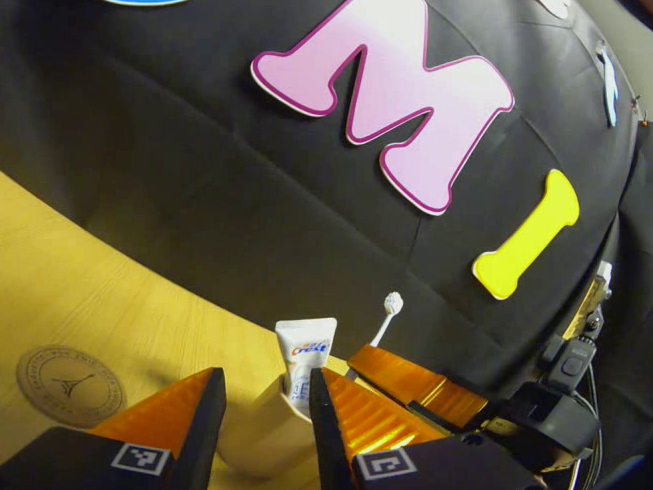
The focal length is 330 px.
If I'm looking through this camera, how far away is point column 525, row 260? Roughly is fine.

The distance from the camera to point column 525, row 260 is 57 centimetres.

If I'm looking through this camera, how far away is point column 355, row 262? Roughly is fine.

The distance from the camera to point column 355, row 262 is 49 centimetres.

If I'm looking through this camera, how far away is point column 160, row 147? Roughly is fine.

The distance from the camera to point column 160, row 147 is 34 centimetres.

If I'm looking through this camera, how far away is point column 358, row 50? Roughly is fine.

The distance from the camera to point column 358, row 50 is 34 centimetres.

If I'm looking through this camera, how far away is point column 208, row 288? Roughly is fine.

The distance from the camera to point column 208, row 288 is 47 centimetres.

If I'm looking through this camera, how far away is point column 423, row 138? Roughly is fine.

The distance from the camera to point column 423, row 138 is 42 centimetres.

